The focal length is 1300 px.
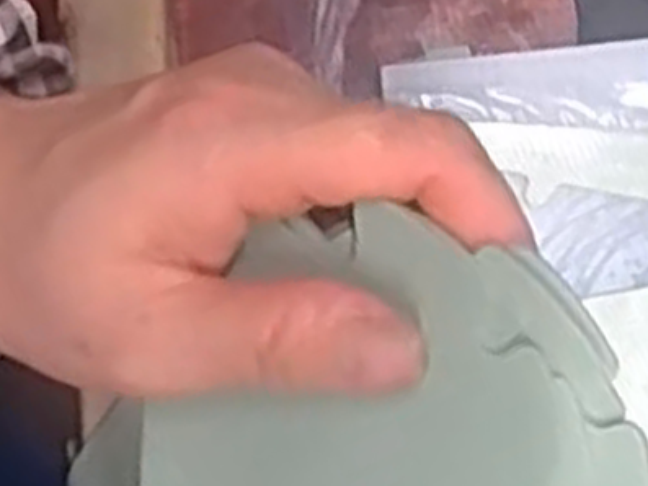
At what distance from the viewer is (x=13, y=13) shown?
28.2 centimetres

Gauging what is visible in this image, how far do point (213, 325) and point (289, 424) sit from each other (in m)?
0.035

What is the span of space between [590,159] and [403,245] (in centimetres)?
15.3

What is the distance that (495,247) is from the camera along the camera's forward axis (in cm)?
23.4

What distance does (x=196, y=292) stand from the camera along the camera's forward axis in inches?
9.50

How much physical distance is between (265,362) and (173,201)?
0.033m

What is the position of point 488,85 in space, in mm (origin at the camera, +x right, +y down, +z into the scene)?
(48, -46, 378)

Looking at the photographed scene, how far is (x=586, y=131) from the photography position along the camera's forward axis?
377 mm

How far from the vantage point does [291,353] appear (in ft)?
0.766

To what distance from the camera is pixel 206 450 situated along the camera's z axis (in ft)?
0.884

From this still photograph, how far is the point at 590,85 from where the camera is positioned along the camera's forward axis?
37.7 cm

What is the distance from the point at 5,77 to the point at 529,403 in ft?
0.457

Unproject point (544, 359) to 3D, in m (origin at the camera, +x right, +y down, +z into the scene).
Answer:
(0.040, 0.021, 0.233)

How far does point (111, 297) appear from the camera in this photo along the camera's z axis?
24.3cm

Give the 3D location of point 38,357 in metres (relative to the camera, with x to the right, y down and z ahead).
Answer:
(-0.053, 0.021, 0.254)

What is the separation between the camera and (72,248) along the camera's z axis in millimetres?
243
